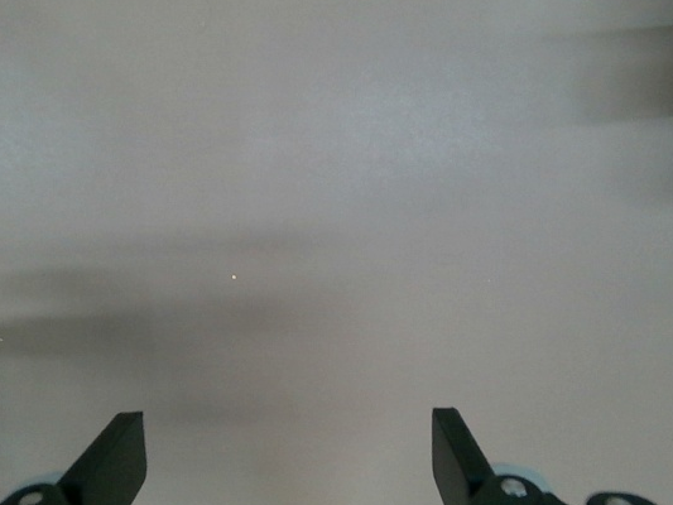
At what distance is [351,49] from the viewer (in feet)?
1.800

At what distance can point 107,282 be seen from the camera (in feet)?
1.954

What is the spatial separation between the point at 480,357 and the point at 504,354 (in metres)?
0.030

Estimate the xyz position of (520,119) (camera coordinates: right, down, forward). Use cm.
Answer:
(21.1, -15.3, 56.1)

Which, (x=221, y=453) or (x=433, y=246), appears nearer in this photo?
(x=433, y=246)

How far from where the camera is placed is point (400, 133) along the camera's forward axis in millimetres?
564

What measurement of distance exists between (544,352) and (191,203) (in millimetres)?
467

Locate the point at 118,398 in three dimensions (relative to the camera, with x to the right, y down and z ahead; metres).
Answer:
(-0.281, 0.188, 0.621)

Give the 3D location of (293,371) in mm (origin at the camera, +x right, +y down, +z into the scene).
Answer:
(-54, 149, 614)

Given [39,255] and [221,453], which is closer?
[39,255]

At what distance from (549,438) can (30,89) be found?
765mm

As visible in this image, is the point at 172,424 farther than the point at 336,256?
Yes

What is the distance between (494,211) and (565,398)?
25.3 centimetres

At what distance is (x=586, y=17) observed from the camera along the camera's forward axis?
0.542 metres

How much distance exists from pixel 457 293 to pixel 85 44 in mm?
527

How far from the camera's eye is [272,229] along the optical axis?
584mm

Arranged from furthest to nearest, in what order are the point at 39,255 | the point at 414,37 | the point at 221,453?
the point at 221,453 → the point at 39,255 → the point at 414,37

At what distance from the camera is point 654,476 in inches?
24.99

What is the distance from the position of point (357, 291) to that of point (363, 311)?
0.026 metres

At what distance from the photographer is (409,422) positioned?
0.624 metres

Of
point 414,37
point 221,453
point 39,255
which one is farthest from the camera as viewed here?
point 221,453

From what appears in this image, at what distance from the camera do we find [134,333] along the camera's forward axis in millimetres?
606

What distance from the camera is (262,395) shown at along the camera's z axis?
0.619m
